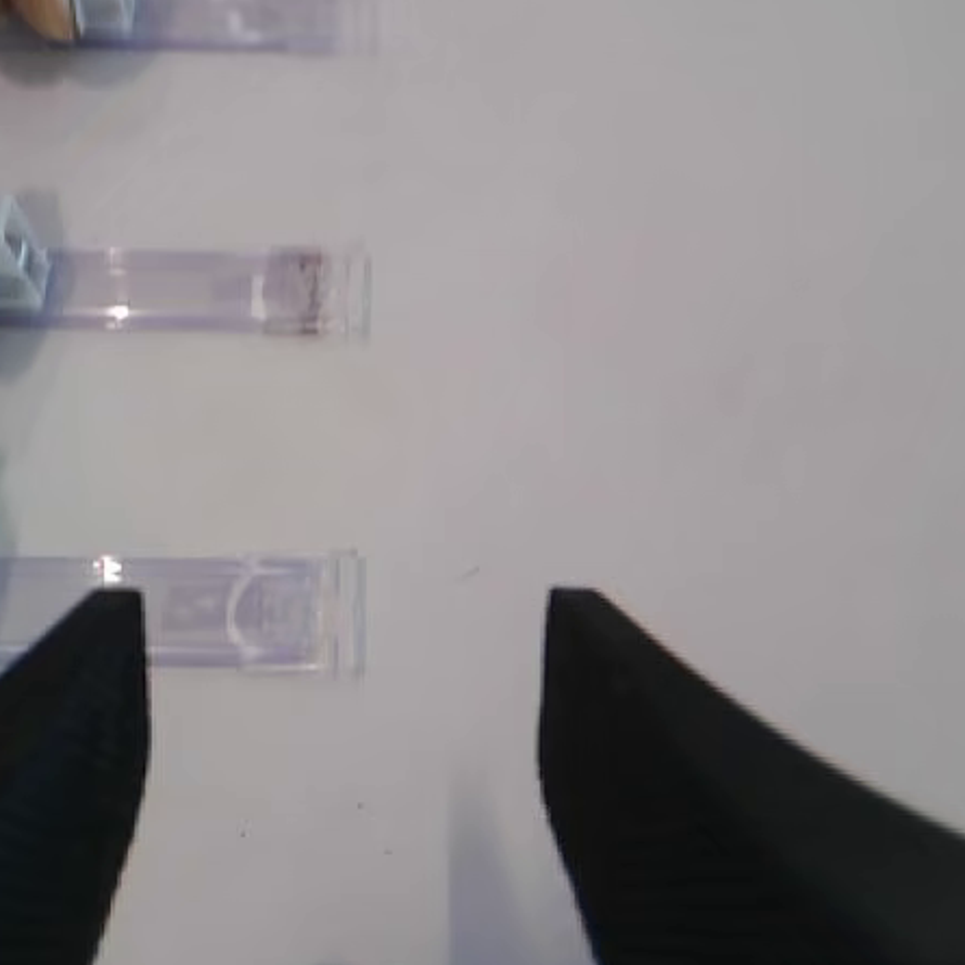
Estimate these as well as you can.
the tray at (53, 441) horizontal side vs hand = Left.
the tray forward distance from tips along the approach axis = 232 mm.
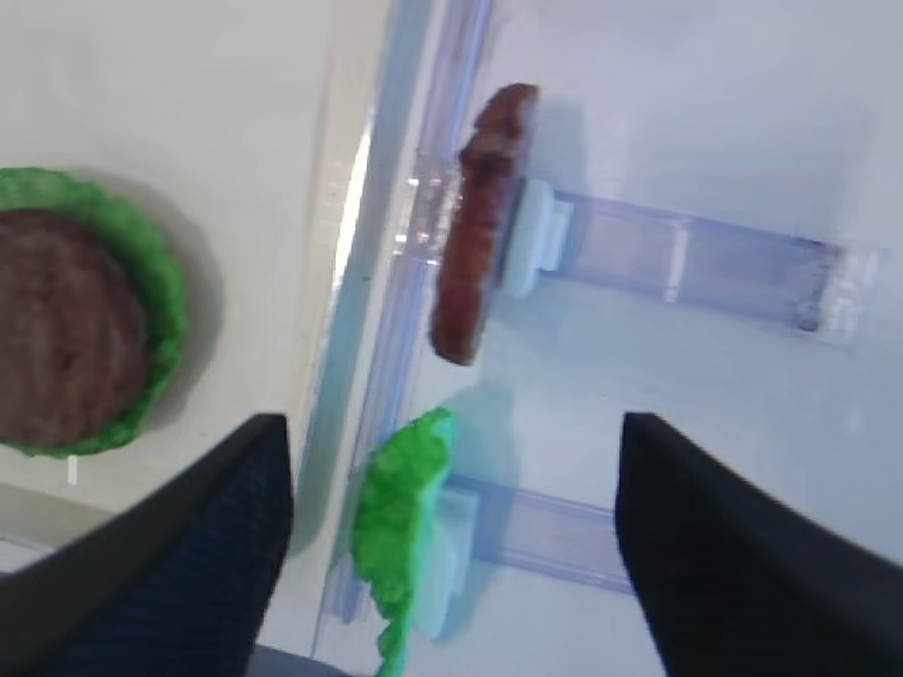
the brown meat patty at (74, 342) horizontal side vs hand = Left.
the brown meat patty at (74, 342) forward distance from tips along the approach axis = 126 mm.
